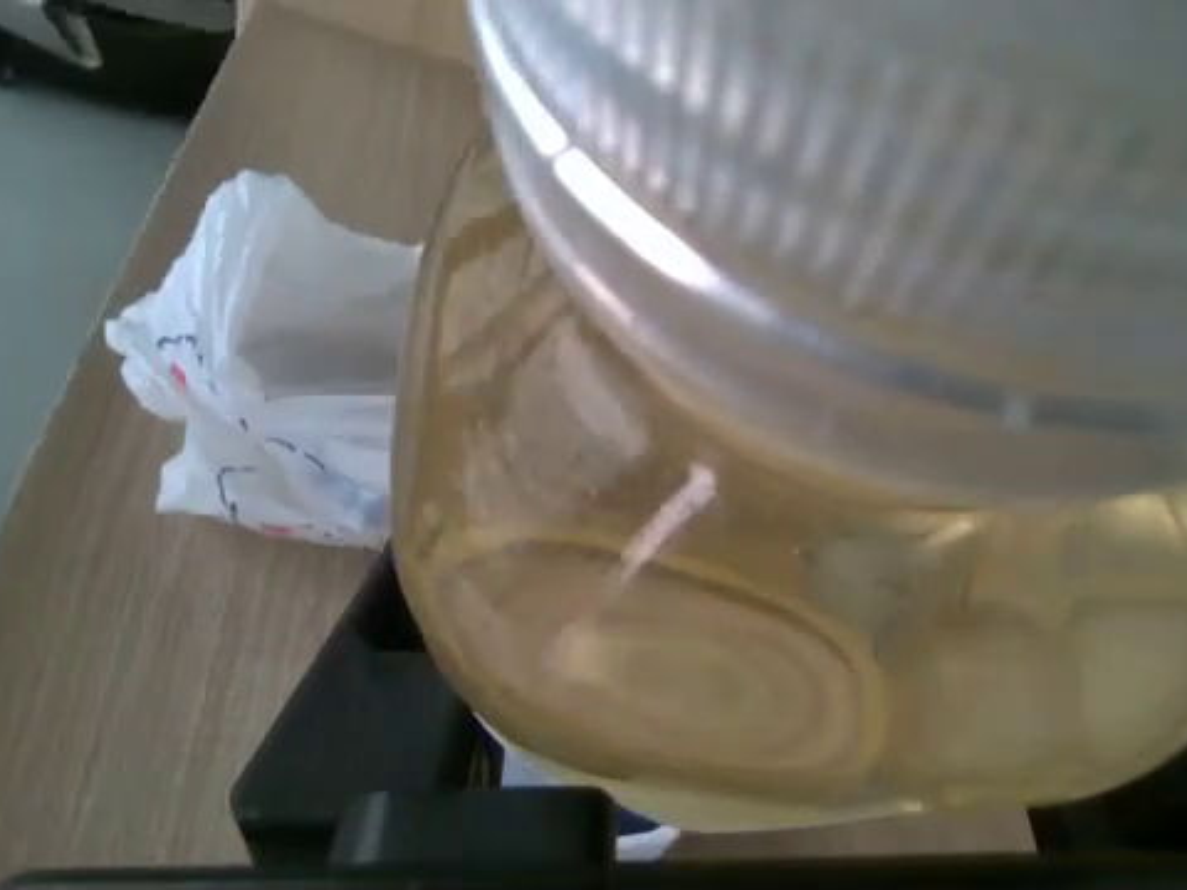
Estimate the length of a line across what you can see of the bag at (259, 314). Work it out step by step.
Actual span ≈ 14.5 cm
Opposite edges: (236, 522), (275, 176)
Span in the image = √((275 − 236)² + (522 − 176)²) = 348 px
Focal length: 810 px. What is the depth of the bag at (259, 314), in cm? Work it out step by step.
Depth = focal length × actual span ÷ span in the image = 810 × 14.5 ÷ 348 = 33.8 cm
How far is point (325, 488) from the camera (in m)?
0.308
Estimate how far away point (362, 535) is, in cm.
31.0
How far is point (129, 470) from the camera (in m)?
0.328
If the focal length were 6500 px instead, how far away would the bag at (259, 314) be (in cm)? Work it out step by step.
Depth = focal length × actual span ÷ span in the image = 6500 × 14.5 ÷ 348 = 270.8 cm
